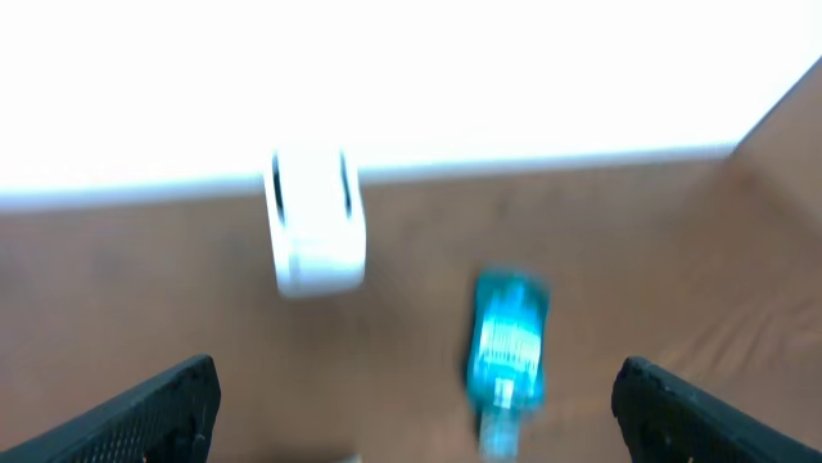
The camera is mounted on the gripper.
fingertip distance (the teal mouthwash bottle) (cm) = 30
